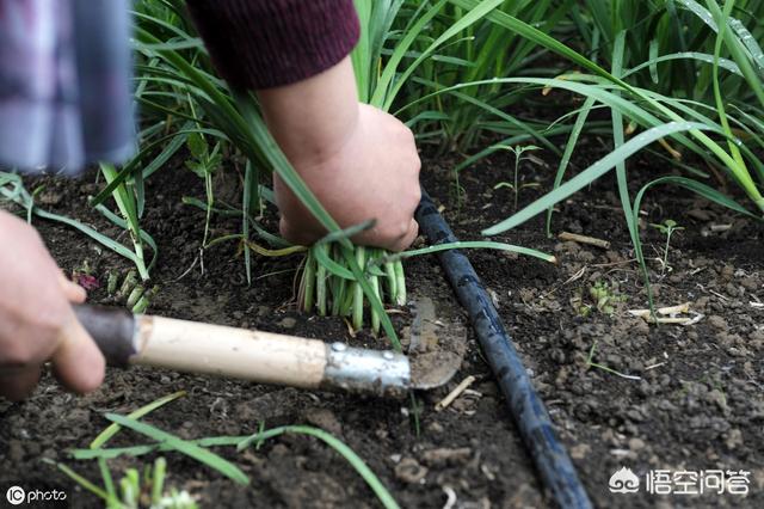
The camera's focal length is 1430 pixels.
More than 100 mm wide: is that true of the bunch of green onions located at (345, 287)? (Y/N)
N
Tell me the distance from the camera to the green seedling located at (204, 170). [mm] Digits only.
1051
If you measured straight from the green seedling located at (204, 170) to the hand tool located at (279, 351) with a ruler, what would you get, in mm? Digits only.
234
Estimate depth: the bunch of green onions located at (345, 287). [mm] Digits only.
977
